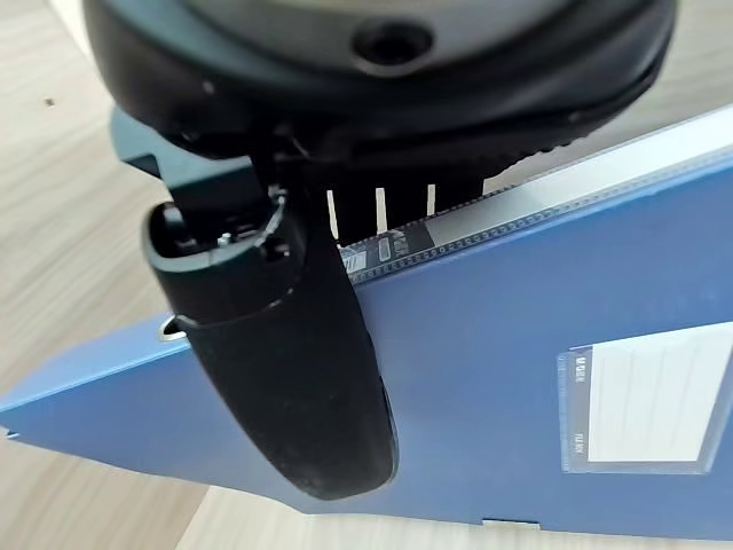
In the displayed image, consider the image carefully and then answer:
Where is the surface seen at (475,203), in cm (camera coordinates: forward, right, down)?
(9.0, 2.9, -2.1)

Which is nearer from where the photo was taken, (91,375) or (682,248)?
(682,248)

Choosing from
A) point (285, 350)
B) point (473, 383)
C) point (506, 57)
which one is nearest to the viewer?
point (506, 57)

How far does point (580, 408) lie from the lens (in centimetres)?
11.0

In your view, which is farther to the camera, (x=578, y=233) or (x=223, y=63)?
(x=578, y=233)

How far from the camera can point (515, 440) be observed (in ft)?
0.408

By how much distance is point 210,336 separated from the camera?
66mm

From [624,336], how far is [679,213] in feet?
0.109

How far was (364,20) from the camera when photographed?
0.040m

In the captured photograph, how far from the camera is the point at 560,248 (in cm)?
7.8

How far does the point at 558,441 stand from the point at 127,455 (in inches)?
6.46

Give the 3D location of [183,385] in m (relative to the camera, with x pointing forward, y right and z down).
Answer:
(0.111, -0.058, 0.032)

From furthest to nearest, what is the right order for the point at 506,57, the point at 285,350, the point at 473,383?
the point at 473,383, the point at 285,350, the point at 506,57

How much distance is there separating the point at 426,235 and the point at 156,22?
0.066m

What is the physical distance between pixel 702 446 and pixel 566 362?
6.6 centimetres

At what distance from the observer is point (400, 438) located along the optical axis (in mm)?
123

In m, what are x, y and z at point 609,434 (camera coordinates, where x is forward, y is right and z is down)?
(0.116, 0.082, 0.050)

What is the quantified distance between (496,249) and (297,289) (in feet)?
0.149

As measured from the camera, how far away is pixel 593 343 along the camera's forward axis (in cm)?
9.4

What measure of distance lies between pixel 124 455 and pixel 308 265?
0.442 feet

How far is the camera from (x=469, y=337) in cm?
9.5

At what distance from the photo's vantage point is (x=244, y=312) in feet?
0.204
